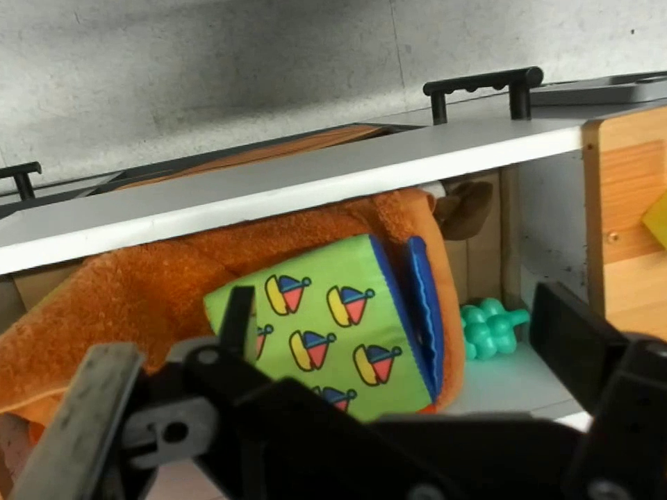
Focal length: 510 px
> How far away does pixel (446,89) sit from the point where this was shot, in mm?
Approximately 507 mm.
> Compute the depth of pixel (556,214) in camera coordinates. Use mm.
The camera is 302 mm from pixel (556,214).
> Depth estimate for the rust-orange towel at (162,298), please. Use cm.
The camera is 28.0 cm from the rust-orange towel at (162,298).
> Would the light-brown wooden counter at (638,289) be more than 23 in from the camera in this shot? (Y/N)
N
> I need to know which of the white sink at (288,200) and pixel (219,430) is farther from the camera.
Farther: the white sink at (288,200)
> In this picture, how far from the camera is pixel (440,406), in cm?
Around 31.0 cm.
